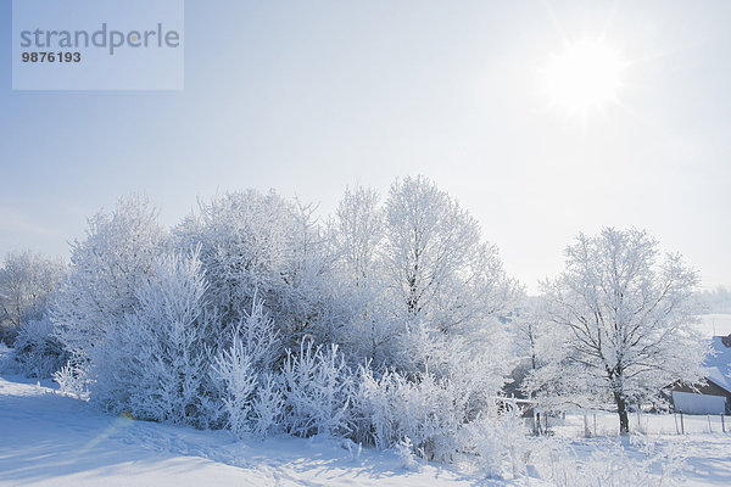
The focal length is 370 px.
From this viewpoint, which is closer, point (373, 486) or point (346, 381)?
point (373, 486)

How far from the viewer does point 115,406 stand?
26.1 feet

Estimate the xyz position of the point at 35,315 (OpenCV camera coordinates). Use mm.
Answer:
(-27624, 6076, 31406)

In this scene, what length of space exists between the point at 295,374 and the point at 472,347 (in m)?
6.93

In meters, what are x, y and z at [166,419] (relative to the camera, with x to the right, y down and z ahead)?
(-4.09, 3.61, 7.69)

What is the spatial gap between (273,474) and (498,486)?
325 centimetres

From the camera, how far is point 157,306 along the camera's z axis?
8.45 metres

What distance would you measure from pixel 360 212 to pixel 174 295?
7.45 m

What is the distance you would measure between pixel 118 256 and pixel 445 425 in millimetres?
10450

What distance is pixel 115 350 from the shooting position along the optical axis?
8344mm

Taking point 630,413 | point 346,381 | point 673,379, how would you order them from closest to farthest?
point 346,381 → point 673,379 → point 630,413

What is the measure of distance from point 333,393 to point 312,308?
4115mm

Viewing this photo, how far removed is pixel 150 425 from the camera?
696cm

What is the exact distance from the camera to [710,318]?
64.6m

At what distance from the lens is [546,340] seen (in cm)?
1936

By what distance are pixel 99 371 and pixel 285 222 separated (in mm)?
6306

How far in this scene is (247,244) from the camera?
1077 cm

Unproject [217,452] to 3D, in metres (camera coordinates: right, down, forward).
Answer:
(-2.21, 3.12, 5.59)

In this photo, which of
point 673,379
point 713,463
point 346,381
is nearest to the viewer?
point 346,381

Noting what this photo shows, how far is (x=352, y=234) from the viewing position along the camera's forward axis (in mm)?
14055

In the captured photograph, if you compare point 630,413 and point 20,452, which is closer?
point 20,452

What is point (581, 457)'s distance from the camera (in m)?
10.8

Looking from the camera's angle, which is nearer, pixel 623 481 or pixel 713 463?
pixel 623 481
